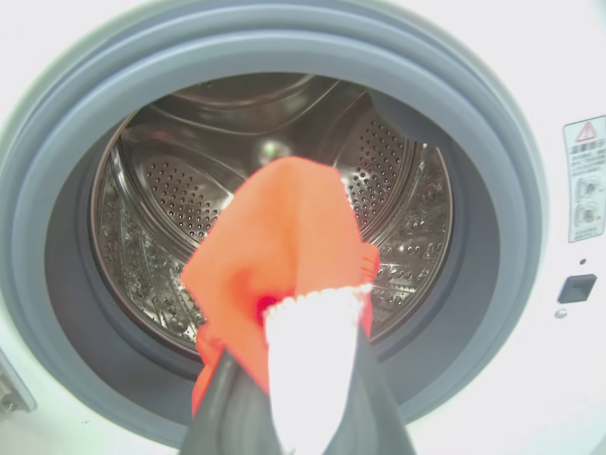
- Is the spot at 83,82 or the spot at 5,210 the nearer one?
- Should be the spot at 83,82.
- How far away does the spot at 530,237 sit from the point where this was shot?
- Approximately 18.8 cm.
- The spot at 487,212 — depth?
- I'd say 18.9 cm.
- What's the camera depth reading for the spot at 485,344?
- Roughly 22.9 cm from the viewpoint.
- How far does the camera sit from the spot at 508,253?
- Around 19.1 cm.
- Estimate the true distance between the spot at 83,82 and the spot at 530,237.
- They're about 25.3 cm apart.
